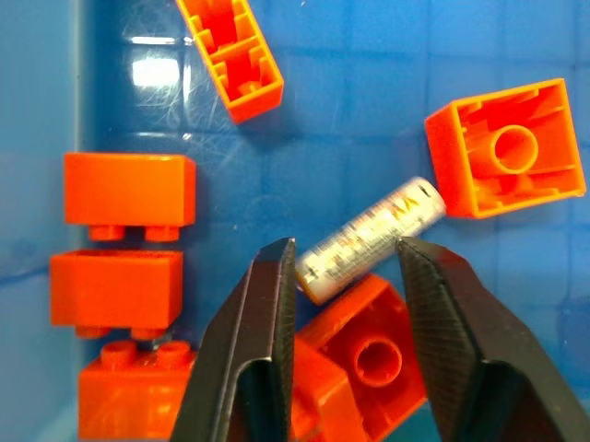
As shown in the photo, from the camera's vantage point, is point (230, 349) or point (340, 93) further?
point (340, 93)

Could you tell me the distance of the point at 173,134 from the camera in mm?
119

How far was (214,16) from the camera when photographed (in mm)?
106

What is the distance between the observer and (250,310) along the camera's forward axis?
0.223 feet

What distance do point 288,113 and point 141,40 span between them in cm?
5.3

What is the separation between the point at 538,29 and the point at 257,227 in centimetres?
12.0

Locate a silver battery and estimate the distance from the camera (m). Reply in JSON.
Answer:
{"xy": [369, 239], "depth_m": 0.113}

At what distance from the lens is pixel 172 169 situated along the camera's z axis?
0.336 ft

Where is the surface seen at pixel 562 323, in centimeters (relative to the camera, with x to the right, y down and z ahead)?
(9.9, 3.7, 13.1)

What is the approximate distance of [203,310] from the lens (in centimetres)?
11.9

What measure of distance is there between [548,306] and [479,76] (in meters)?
0.086

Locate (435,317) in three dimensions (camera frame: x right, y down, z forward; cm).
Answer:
(3.0, 2.0, 7.4)

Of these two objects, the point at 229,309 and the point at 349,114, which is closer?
the point at 229,309

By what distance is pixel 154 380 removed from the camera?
0.098 m

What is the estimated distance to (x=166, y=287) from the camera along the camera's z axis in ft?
0.332

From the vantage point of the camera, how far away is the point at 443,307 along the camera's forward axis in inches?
2.76

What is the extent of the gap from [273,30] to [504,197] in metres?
0.093

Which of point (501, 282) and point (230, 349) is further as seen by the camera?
point (501, 282)
